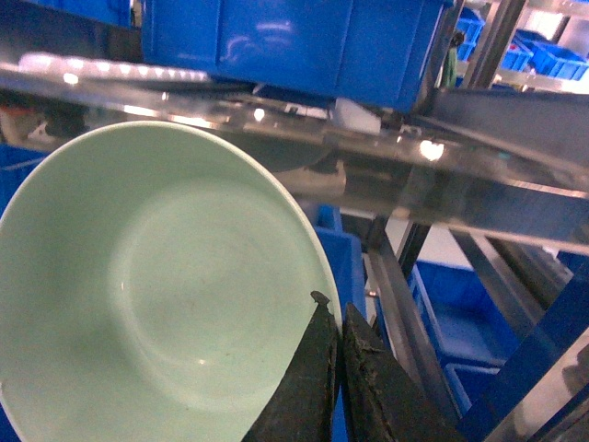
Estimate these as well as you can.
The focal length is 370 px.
dist pixel [113, 284] to the pale green bowl located at [157, 295]? Roughly is fine.
Answer:
2 cm
For this image, is the camera closer to pixel [217, 56] or not, when compared with pixel [159, 388]?
Answer:
nope
What depth would a depth sensor at the camera report for the pale green bowl located at [157, 295]? Roughly is fine.
Answer:
16 cm
Taking depth into account, what's the distance between pixel [159, 388] and pixel [217, 56]? Roughly is fine.
Answer:
53 cm
